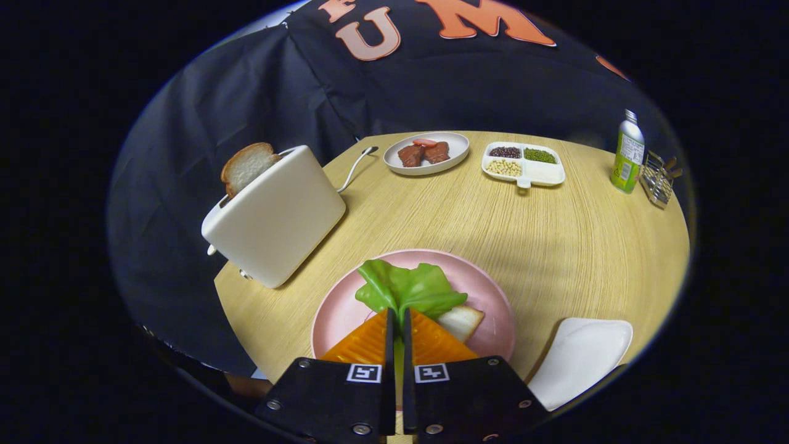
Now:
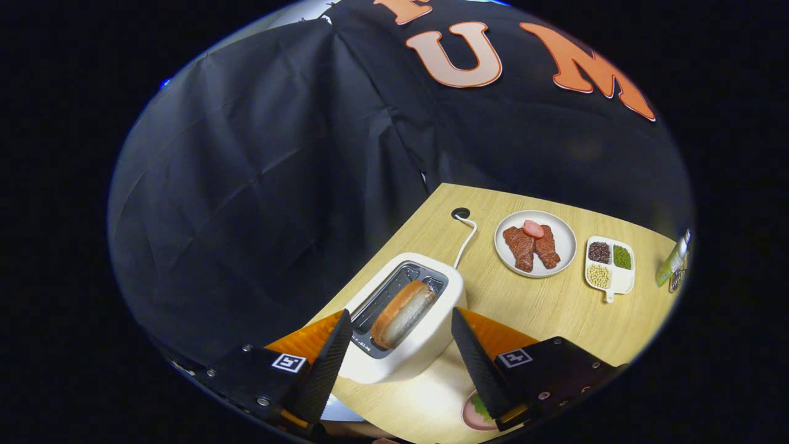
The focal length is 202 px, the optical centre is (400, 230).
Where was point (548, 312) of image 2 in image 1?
[436, 204]
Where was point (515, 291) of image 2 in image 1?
[399, 190]
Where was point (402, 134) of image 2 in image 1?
[336, 105]
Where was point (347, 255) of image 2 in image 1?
hidden
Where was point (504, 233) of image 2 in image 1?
[399, 151]
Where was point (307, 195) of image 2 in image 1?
hidden
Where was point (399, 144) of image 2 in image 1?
[334, 115]
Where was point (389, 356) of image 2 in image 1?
[231, 202]
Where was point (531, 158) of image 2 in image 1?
[441, 102]
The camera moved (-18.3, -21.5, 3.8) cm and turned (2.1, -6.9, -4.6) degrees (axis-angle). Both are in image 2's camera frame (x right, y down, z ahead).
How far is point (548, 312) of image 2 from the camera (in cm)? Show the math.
In image 1: (436, 204)
Lens distortion: too large to triangulate
Estimated depth ≈ 27.8 cm
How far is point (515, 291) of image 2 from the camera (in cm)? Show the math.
In image 1: (399, 190)
Lens distortion: too large to triangulate
Estimated depth ≈ 34.4 cm
